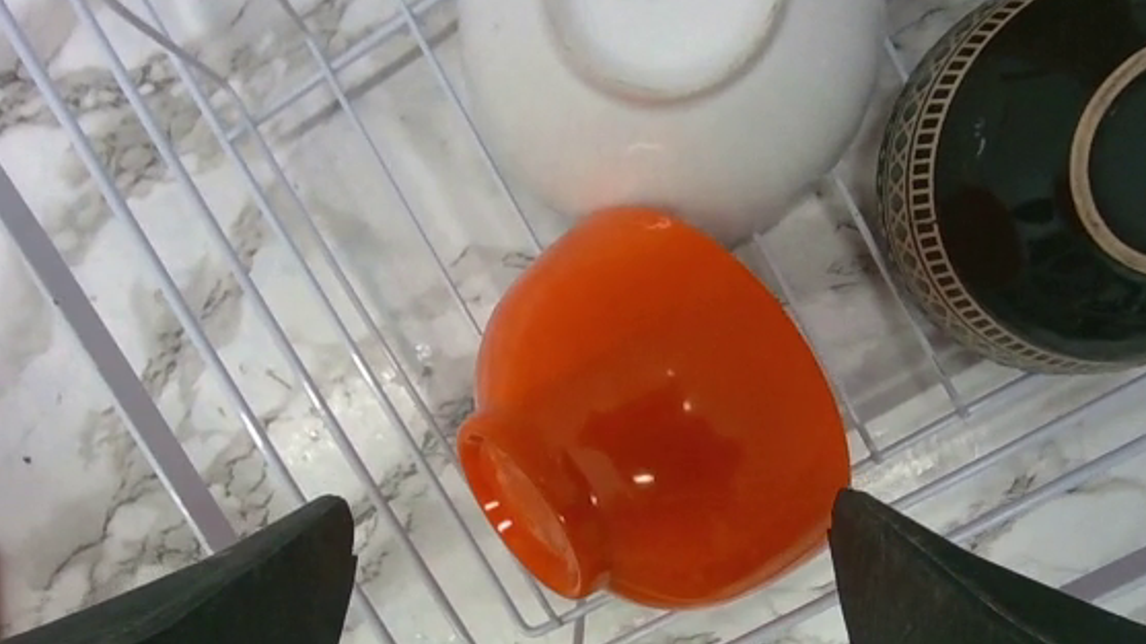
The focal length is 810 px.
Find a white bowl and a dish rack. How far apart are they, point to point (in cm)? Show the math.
White bowl: at (673, 60), depth ≈ 17.7 cm
Dish rack: at (916, 461), depth ≈ 27.9 cm
Offset across the image ≈ 13.1 cm
Depth offset = 27.9 - 17.7 = 10.2 cm
Total distance = √(offset across the image² + depth offset²) = √(13.1² + 10.2²) = 16.6 cm
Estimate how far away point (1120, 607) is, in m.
0.281
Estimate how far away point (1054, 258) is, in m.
0.191
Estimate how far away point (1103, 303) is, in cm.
19.2
